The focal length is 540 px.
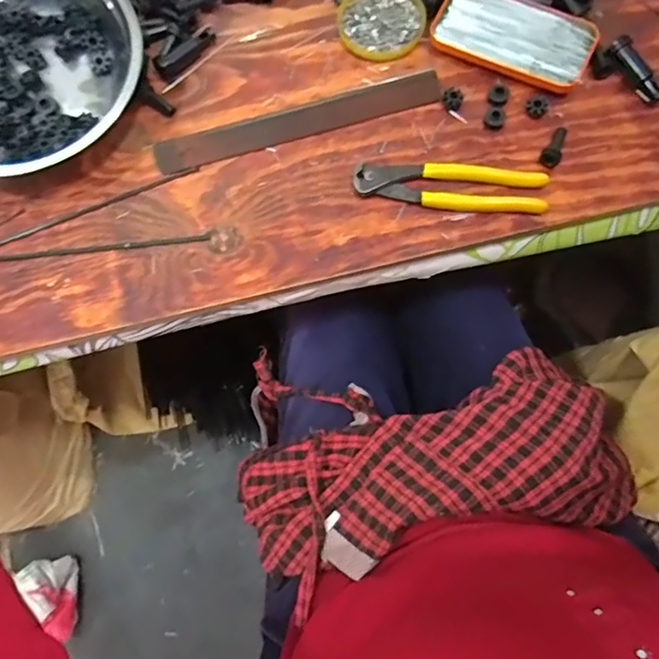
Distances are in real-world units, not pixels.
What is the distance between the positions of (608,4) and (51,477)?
1170 millimetres

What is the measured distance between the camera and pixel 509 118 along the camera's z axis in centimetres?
49.5

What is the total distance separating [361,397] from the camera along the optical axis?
0.55m

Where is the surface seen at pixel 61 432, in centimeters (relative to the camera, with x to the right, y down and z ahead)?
(-51.6, 19.8, 107.5)

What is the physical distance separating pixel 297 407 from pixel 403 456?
0.13 metres

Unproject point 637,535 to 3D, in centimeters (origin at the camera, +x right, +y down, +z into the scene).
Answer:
(28.5, 19.0, 50.2)

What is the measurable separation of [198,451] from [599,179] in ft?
3.20

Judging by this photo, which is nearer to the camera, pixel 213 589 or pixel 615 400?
pixel 615 400

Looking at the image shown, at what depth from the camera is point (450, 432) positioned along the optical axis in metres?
0.49

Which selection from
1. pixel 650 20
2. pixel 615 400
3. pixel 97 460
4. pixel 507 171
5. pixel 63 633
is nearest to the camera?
pixel 507 171

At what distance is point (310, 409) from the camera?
0.57 metres

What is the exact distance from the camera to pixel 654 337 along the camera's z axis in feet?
2.16

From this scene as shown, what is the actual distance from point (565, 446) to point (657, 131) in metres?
0.30

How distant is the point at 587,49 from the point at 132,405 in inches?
42.57

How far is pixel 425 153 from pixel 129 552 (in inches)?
41.00

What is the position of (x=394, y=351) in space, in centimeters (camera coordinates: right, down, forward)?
(7.4, 2.5, 61.5)

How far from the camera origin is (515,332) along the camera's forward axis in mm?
601

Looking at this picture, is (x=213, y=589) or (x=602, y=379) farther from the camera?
(x=213, y=589)

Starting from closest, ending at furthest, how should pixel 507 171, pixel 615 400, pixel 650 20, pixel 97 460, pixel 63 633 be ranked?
pixel 507 171 < pixel 650 20 < pixel 615 400 < pixel 63 633 < pixel 97 460

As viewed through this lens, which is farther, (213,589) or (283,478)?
(213,589)

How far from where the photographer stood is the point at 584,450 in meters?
0.47

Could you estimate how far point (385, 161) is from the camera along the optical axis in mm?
484

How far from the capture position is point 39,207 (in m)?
0.50
